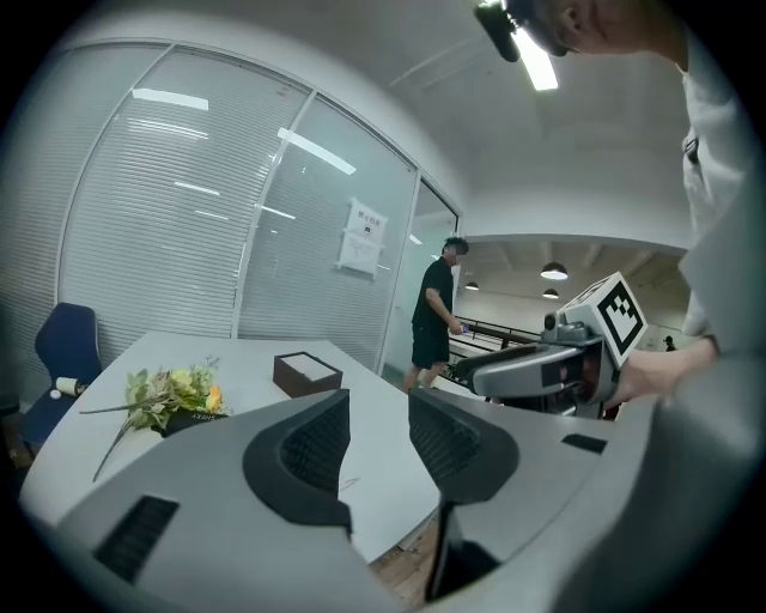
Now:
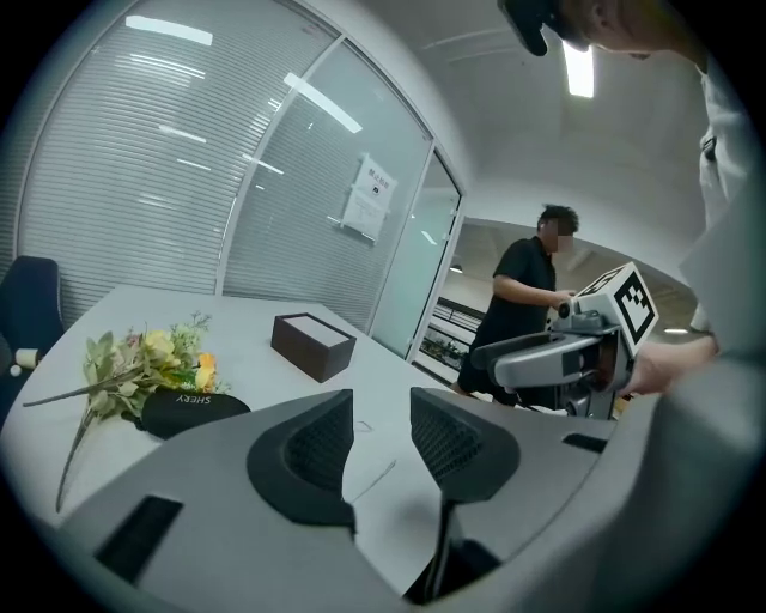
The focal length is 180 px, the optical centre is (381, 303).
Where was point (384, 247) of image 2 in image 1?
[384, 280]
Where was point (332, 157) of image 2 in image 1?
[322, 207]
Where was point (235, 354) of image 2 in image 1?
[242, 387]
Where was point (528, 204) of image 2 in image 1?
[523, 211]
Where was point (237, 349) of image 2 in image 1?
[245, 383]
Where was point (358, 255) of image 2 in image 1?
[359, 291]
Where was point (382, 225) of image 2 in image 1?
[379, 260]
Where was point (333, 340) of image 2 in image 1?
[320, 375]
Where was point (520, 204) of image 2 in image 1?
[515, 213]
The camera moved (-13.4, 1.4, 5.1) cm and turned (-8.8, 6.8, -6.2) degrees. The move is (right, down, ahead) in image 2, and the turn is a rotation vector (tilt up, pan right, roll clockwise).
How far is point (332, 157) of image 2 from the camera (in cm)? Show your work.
Same point in image 1: (322, 207)
Lens distortion: too large to triangulate
Depth by eye: about 80.8 cm
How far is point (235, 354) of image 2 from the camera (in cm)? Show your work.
Same point in image 1: (242, 387)
Lens distortion: too large to triangulate
Depth by eye: about 36.3 cm
